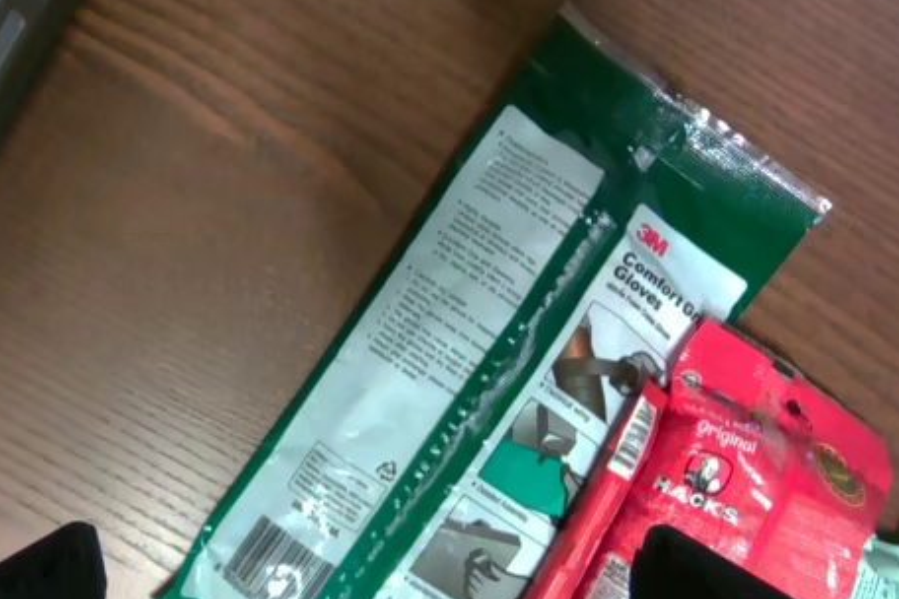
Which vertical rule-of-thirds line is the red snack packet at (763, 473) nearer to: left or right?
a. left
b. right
b
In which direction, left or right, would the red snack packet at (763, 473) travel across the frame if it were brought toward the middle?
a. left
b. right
a
